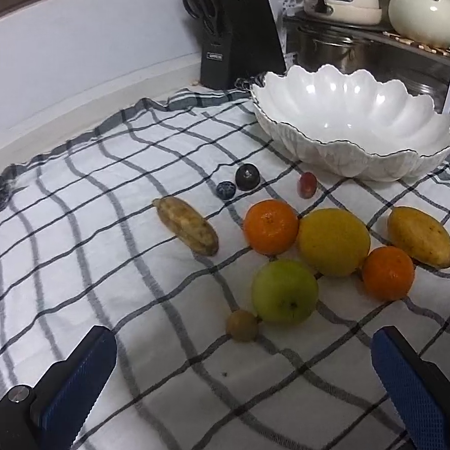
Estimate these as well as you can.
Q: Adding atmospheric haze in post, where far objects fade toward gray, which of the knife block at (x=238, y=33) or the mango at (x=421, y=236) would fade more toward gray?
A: The knife block.
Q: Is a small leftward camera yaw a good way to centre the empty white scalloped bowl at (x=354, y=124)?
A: No.
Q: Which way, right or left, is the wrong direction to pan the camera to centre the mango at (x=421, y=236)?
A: Left.
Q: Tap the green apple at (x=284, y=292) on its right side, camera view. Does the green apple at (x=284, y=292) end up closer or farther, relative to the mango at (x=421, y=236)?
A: Farther.
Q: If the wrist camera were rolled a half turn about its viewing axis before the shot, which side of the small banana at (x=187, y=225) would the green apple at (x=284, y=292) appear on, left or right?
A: Left.
